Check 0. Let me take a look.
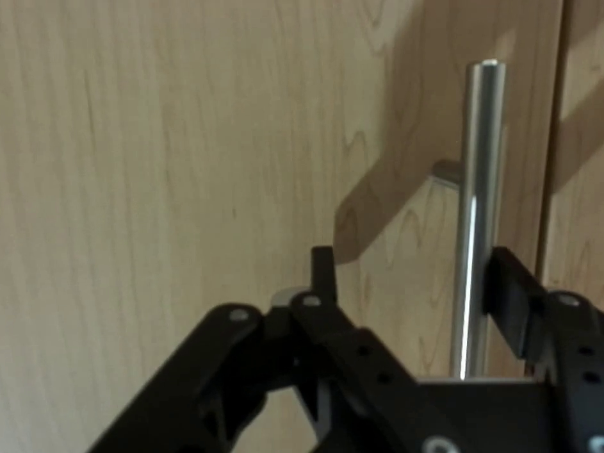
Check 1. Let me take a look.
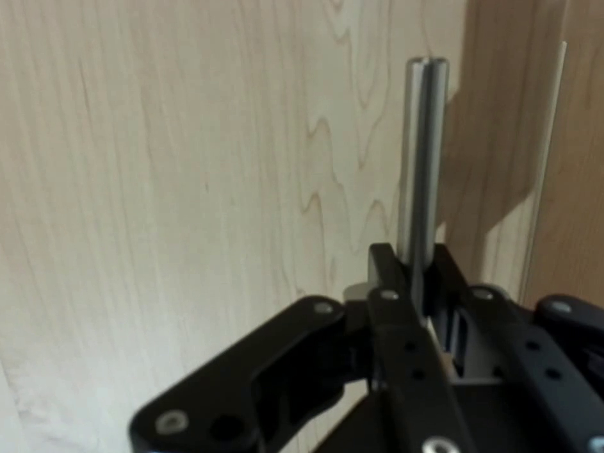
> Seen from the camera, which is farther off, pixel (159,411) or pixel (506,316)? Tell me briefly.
Pixel (506,316).
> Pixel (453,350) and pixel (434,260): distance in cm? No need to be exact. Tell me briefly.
approx 3 centimetres
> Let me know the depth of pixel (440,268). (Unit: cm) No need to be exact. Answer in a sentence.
Pixel (440,268) sits about 15 centimetres away.
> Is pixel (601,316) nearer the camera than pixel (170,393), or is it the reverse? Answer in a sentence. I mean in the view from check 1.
I'd say pixel (170,393).
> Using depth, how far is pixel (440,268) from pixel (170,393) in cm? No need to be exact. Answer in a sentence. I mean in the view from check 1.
They're about 9 centimetres apart.
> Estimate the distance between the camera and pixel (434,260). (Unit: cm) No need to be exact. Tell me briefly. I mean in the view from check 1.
Somewhere near 15 centimetres.
